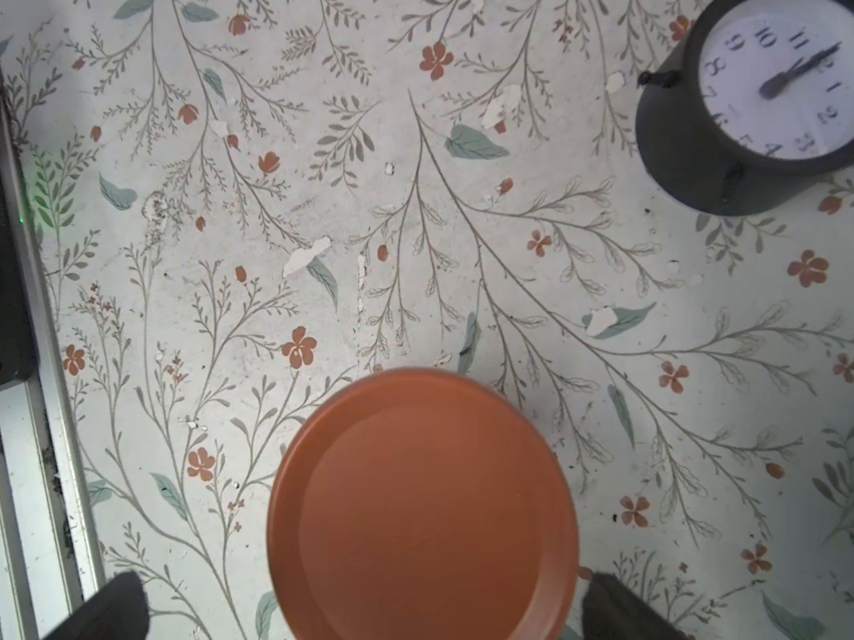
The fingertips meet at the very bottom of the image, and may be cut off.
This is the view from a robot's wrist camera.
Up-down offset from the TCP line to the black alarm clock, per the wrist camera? Up 3.6 inches.
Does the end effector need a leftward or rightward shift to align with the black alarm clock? Right.
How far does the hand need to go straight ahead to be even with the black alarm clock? About 6.3 inches.
